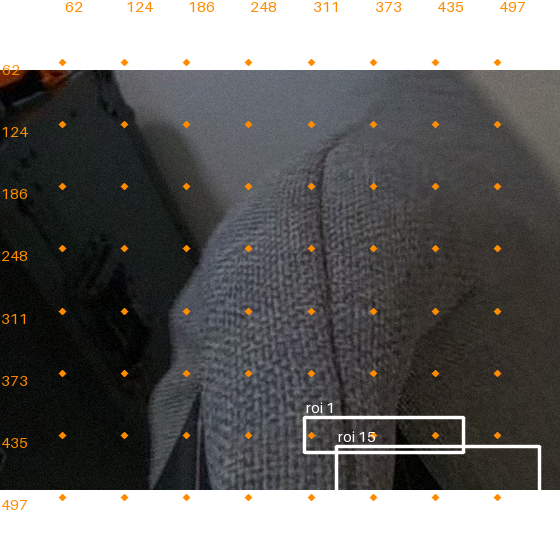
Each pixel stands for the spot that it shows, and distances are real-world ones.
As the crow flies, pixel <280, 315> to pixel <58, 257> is 462 mm.
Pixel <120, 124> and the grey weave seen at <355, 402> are 716 mm apart.
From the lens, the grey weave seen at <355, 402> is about 69 mm away.
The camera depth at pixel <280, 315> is 75 mm.
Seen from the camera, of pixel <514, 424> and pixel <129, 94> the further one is pixel <129, 94>.
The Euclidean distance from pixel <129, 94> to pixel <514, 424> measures 724 mm.
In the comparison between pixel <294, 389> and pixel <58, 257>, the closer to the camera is pixel <294, 389>.
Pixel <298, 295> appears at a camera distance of 76 mm.
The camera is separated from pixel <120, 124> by 736 mm.
